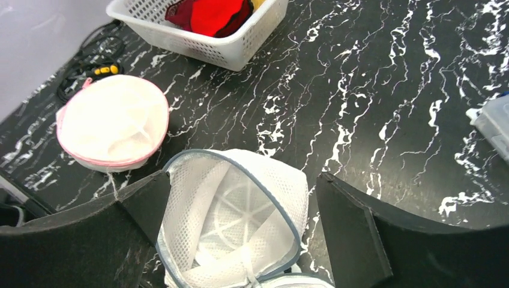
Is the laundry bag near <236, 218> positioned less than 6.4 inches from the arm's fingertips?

no

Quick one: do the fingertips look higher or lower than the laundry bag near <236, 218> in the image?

higher

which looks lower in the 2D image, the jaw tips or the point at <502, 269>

the point at <502, 269>

